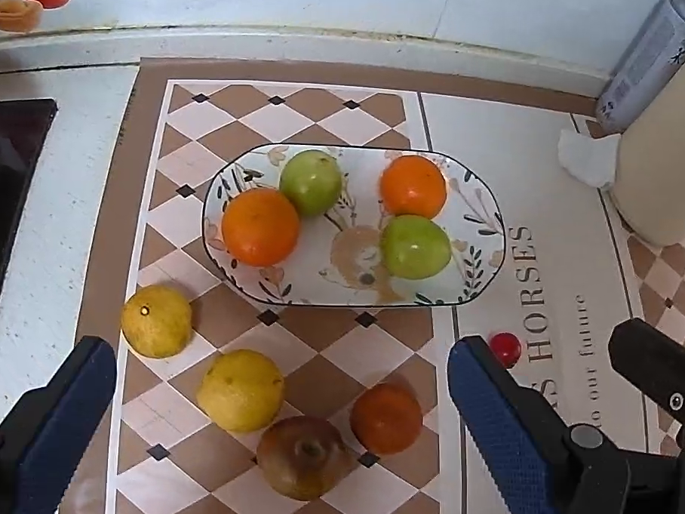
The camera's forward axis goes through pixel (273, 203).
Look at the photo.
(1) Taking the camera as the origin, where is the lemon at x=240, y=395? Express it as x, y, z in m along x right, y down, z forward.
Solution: [-0.027, 0.126, 0.298]
